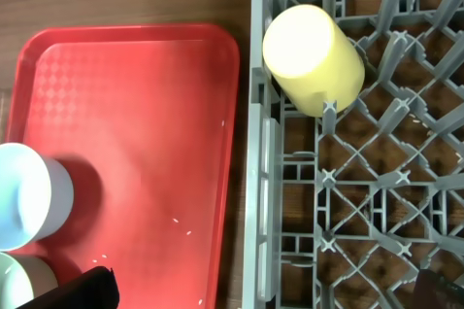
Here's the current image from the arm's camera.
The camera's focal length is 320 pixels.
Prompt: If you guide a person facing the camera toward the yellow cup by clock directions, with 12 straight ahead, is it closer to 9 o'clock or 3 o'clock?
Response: 9 o'clock

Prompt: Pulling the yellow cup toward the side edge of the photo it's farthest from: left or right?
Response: left

